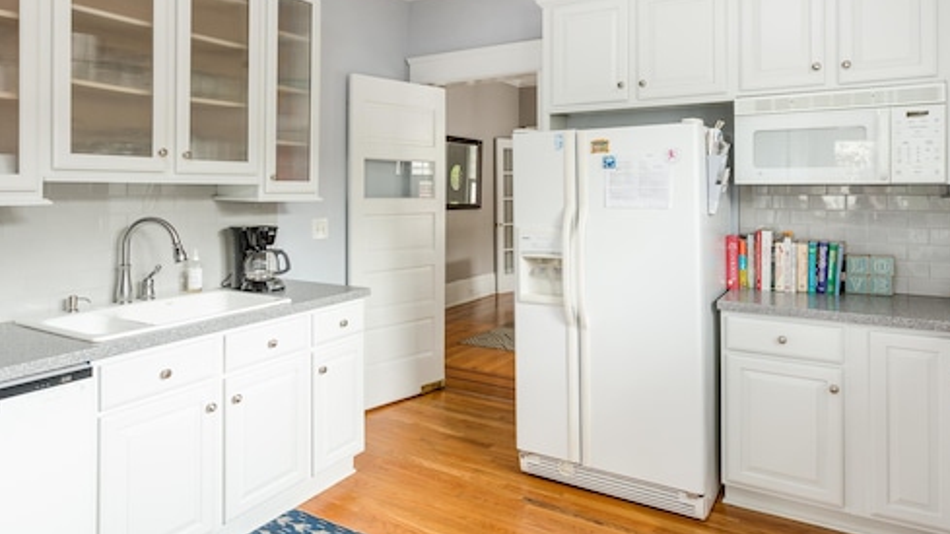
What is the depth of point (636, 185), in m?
2.707
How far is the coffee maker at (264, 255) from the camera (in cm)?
306.6
